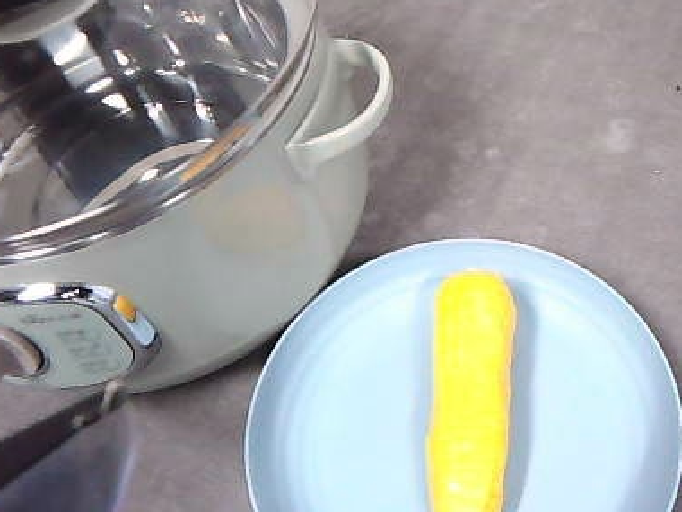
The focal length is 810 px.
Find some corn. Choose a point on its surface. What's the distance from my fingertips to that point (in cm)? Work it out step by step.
Where the fingertips would meet: pixel (419, 407), depth ≈ 13.4 cm
Corn: pixel (471, 399), depth ≈ 36.0 cm
Ahead = object depth - fingertip depth = 36.0 - 13.4 = 22.6 cm
Right of the fingertips ≈ 2.3 cm
Down from the fingertips ≈ 4.0 cm
Straight-line distance = √(ahead² + right² + down²) = √(22.6² + 2.3² + 4.0²) = 23.1 cm
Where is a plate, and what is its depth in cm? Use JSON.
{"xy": [350, 451], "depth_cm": 38.8}
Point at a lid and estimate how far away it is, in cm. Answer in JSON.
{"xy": [101, 92], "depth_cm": 46.9}
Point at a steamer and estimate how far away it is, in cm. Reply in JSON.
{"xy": [262, 220], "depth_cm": 36.0}
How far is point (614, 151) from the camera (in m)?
0.481
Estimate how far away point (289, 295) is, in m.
0.399
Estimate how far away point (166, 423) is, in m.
0.417
